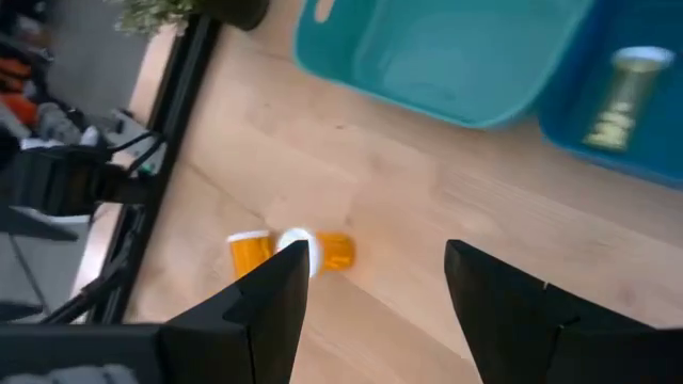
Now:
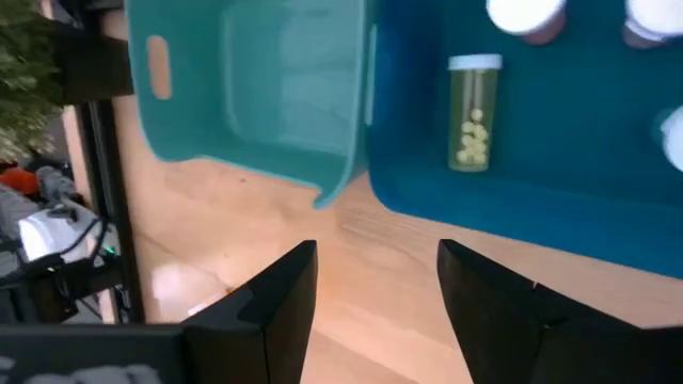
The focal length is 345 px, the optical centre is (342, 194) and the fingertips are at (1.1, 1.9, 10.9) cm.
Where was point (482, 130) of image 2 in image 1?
[627, 120]
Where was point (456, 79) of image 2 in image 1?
[620, 70]
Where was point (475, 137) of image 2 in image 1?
[617, 125]
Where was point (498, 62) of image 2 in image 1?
[669, 62]
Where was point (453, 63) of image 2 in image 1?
[623, 56]
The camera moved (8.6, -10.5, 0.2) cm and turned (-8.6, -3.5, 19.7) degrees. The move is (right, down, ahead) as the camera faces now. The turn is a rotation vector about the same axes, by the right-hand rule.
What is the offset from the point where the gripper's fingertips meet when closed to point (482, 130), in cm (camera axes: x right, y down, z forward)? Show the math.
Match in image 1: (627, 120)
Lens distortion: small
With the camera's turn undone = (627, 120) rotated by (8.6, 3.5, -19.7) degrees = (629, -51)
Disparity in y = -51 − 130 = -181 px
Pixels from centre = -51 − 194 = -245 px
Depth = (focal length × move down − pixels from centre × move ahead) / disparity = (345 × (-10.5) − (-245) × 0.2) / (-181) = (-3622.5 − (-49)) / (-181) = -3573.5 / (-181) = 19.7 cm
Right of the camera = (x − centre x) × depth / focal length = (482 − 342) × 19.7 / 345 = 8.0 cm
Down from the camera = (y − centre y) × depth / focal length = (130 − 194) × 19.7 / 345 = -3.7 cm
From the fingertips = (right, down, depth) − fingertips = (8.0, -3.7, 19.7) − (1.1, 1.9, 10.9) = (6.9, -5.6, 8.8) cm
Between the fingers? no
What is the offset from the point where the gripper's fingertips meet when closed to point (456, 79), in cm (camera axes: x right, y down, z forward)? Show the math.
Match in image 1: (620, 70)
Lens distortion: small
With the camera's turn undone = (620, 70) rotated by (8.6, 3.5, -19.7) degrees = (607, -107)
Disparity in y = -107 − 79 = -186 px
Pixels from centre = -107 − 194 = -301 px
Depth = (focal length × move down − pixels from centre × move ahead) / disparity = (345 × (-10.5) − (-301) × 0.2) / (-186) = (-3622.5 − (-60.2)) / (-186) = -3562.3 / (-186) = 19.2 cm
Right of the camera = (x − centre x) × depth / focal length = (456 − 342) × 19.2 / 345 = 6.3 cm
Down from the camera = (y − centre y) × depth / focal length = (79 − 194) × 19.2 / 345 = -6.4 cm
From the fingertips = (right, down, depth) − fingertips = (6.3, -6.4, 19.2) − (1.1, 1.9, 10.9) = (5.2, -8.3, 8.3) cm
Between the fingers? no
